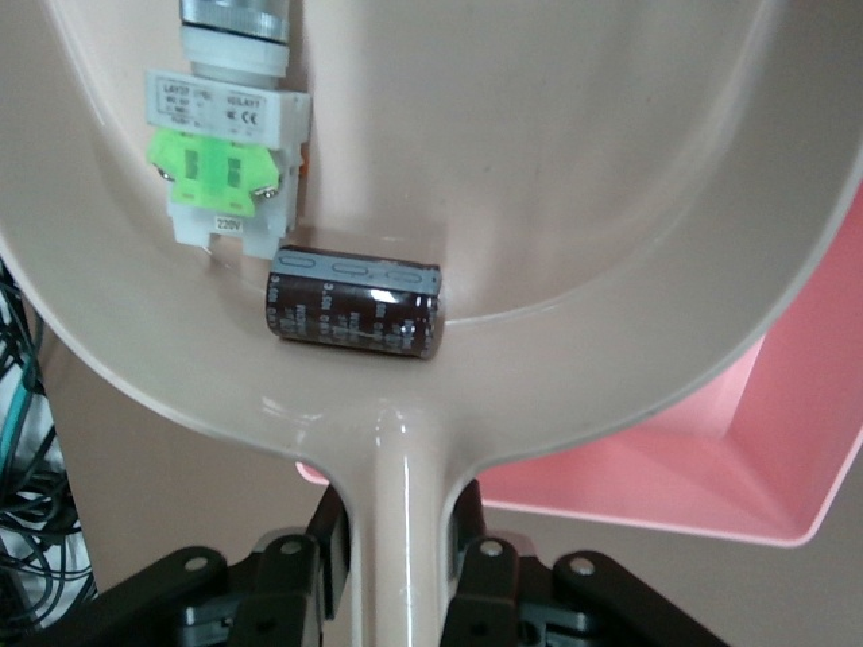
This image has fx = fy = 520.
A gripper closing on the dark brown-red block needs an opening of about 3 cm.
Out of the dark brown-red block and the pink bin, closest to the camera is the dark brown-red block.
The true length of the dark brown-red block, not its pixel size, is 6 cm.
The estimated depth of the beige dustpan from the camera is 17 cm.
